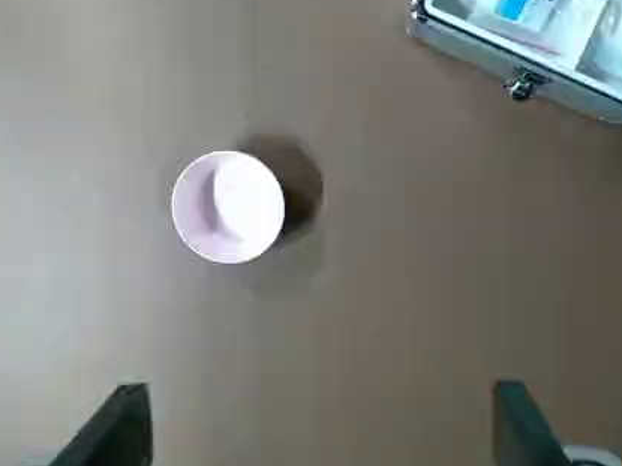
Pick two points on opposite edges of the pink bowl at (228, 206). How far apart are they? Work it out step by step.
Real size ≈ 12.0 cm
Opposite edges: (228, 152), (228, 264)
Size in pixels = 264 − 152 = 112 px
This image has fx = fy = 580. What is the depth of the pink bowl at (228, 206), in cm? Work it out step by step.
Depth = focal length × real size / size in pixels = 580 × 12.0 / 112 = 62.1 cm
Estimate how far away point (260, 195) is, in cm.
64.4
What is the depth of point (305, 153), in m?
0.639
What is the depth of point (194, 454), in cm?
68.2
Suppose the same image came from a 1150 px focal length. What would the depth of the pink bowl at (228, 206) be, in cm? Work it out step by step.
Depth = focal length × real size / size in pixels = 1150 × 12.0 / 112 = 123.2 cm
